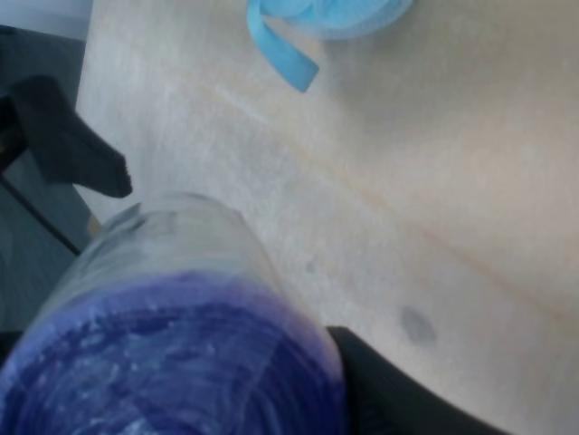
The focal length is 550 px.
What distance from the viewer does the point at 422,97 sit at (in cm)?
34.2

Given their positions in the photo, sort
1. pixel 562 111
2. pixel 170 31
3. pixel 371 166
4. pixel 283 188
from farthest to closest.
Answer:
pixel 170 31, pixel 283 188, pixel 371 166, pixel 562 111

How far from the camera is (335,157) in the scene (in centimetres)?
41.2

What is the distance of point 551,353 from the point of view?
273mm

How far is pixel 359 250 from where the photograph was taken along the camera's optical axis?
15.30 inches

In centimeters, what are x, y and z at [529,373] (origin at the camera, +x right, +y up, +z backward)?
(11.8, -7.3, -28.2)

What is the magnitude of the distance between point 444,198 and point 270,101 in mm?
210

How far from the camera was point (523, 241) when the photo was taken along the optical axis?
286mm

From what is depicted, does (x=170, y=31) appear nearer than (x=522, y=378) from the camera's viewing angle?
No

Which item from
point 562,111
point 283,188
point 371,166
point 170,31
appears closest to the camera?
point 562,111

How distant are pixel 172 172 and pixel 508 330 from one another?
1.509 feet

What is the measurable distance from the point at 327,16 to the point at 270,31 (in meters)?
0.043

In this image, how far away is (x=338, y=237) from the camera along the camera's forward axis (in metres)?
0.407

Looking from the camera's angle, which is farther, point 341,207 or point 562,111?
point 341,207

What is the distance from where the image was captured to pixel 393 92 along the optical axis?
0.363 metres

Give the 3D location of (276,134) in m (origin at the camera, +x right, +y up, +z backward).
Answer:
(-0.016, 0.081, -0.476)

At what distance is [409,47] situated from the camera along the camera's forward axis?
352mm

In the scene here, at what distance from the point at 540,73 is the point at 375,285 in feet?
0.541

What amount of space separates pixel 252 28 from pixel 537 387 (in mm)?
248

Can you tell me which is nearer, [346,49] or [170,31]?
[346,49]

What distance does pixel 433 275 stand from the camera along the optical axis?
1.097 feet

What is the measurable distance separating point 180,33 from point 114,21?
22.2 centimetres

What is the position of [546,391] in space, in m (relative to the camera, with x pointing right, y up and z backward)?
(0.124, -0.080, -0.275)
